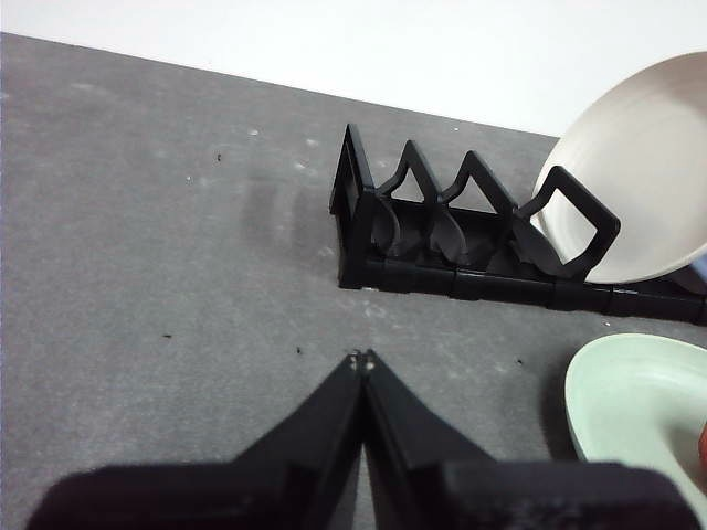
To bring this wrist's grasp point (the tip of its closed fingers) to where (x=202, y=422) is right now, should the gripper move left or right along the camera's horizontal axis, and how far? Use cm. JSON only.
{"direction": "left", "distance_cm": 7.8}

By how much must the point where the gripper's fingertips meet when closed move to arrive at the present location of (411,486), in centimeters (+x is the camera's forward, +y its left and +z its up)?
(-5.3, -0.6, -0.1)

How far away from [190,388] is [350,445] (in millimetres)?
180

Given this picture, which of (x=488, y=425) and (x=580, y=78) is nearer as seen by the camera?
(x=488, y=425)

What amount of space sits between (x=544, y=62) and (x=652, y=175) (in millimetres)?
390

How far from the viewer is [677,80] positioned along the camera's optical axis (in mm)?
418

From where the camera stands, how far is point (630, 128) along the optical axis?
0.449 meters

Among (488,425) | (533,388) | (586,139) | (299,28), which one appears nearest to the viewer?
(488,425)

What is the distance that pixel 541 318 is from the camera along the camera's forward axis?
38.8 cm

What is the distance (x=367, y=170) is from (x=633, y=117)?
10.16 inches

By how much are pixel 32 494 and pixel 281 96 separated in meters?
0.562

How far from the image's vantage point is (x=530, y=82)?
0.750 m

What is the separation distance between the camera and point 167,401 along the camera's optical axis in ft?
0.818

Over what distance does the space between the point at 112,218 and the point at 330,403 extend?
32.0cm

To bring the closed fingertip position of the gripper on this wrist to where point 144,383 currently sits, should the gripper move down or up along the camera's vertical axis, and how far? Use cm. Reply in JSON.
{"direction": "down", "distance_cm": 3.0}

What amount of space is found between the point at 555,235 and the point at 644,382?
16.8 centimetres

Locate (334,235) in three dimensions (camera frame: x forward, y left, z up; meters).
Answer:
(0.412, 0.023, 0.025)

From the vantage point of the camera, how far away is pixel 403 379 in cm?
30.1

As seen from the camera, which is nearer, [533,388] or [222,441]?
[222,441]

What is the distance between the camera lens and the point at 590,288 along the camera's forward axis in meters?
0.397

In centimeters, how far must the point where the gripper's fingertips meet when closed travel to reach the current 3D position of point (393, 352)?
19.7

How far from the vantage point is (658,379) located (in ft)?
1.130

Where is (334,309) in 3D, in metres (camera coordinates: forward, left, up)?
(0.337, 0.019, -0.030)

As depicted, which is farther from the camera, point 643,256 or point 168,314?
point 643,256

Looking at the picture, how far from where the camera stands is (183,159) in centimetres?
45.8

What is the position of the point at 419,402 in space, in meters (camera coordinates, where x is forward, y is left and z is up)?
(0.099, -0.011, -0.027)

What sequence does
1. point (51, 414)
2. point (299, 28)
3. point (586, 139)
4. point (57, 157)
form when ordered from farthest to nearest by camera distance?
point (299, 28)
point (586, 139)
point (57, 157)
point (51, 414)
